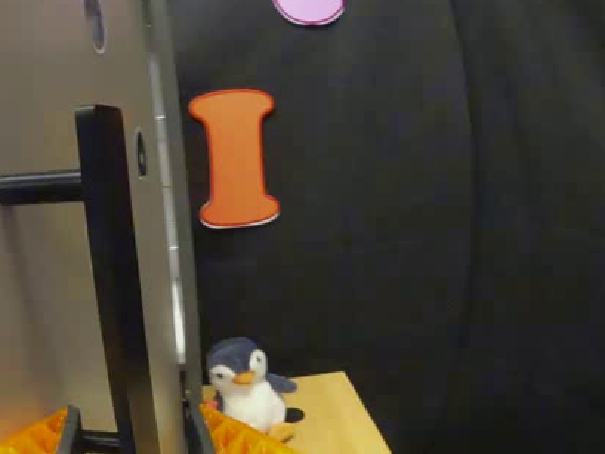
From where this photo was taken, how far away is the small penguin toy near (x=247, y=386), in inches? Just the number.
25.1

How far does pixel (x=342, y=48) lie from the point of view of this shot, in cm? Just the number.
84.8

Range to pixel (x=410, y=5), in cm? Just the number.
87.2

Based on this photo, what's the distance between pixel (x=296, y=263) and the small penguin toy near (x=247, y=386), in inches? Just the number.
12.4

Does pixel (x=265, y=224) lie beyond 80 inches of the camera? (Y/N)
N

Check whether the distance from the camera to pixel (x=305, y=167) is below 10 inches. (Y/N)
N

